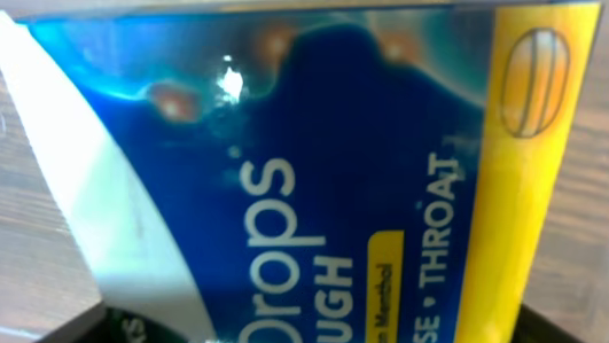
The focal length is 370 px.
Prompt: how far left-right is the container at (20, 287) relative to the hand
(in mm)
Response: 173 millimeters to the left.

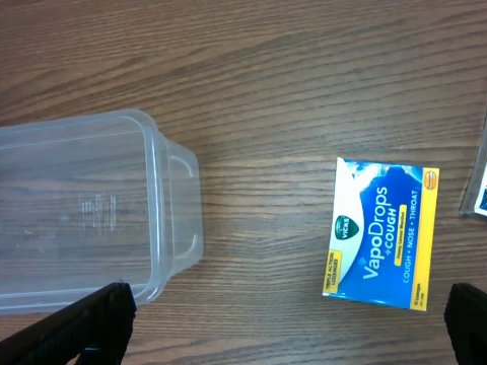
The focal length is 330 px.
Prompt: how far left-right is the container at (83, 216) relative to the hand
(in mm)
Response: 208 millimeters to the left.

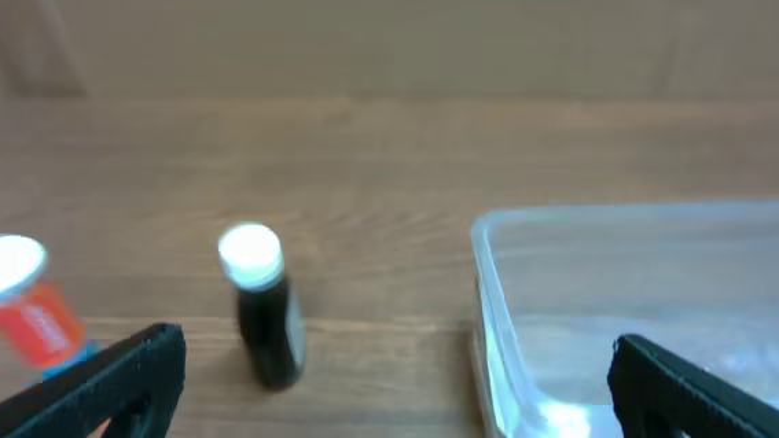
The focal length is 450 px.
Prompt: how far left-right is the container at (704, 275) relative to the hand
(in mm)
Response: 233 millimeters to the right.

